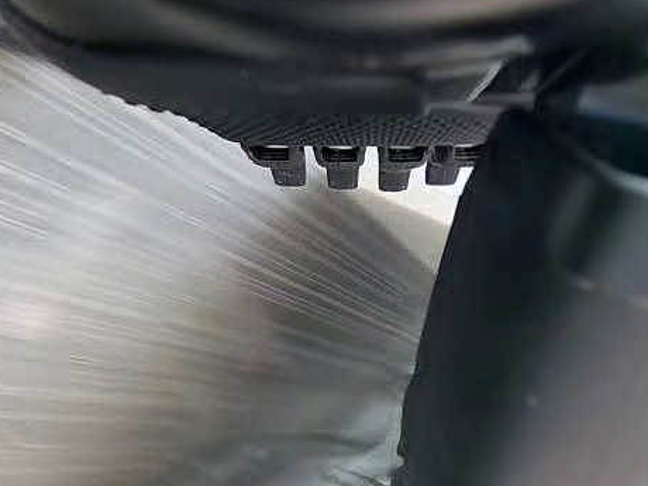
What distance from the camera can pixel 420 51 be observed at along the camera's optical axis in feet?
0.15

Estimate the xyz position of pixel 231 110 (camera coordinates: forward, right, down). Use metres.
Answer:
(0.063, -0.013, -0.019)

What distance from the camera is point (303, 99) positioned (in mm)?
56

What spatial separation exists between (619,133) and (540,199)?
0.01 meters

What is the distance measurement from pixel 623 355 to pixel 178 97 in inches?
2.53

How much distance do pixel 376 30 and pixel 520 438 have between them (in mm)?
52

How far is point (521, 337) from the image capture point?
0.160 ft

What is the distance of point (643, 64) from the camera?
4.2 cm

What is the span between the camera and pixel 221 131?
7.4 cm

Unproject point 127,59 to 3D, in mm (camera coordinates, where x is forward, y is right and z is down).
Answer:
(54, -24, -22)

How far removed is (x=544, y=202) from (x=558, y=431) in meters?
0.03

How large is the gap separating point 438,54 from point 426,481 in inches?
2.39

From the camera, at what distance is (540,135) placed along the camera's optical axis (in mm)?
46

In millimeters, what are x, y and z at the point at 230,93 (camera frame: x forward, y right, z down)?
(57, -12, -20)

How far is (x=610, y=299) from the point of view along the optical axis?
0.139ft

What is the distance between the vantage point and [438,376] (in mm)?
61

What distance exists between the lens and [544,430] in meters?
0.05
